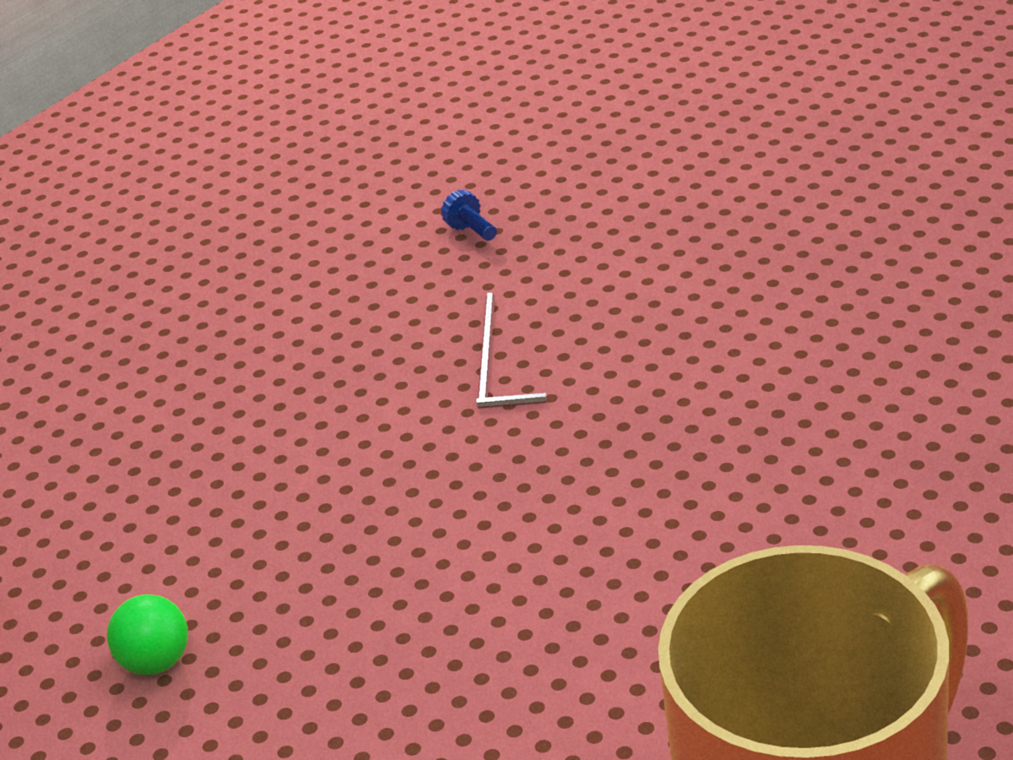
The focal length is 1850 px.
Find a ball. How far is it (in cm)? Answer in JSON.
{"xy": [147, 634], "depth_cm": 67.1}
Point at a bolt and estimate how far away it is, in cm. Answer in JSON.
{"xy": [466, 214], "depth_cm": 88.5}
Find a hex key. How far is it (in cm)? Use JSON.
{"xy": [485, 368], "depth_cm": 80.3}
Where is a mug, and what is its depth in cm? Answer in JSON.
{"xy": [813, 659], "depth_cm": 56.0}
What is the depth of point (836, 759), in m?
0.476
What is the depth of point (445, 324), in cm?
83.9
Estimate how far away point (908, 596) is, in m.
0.518
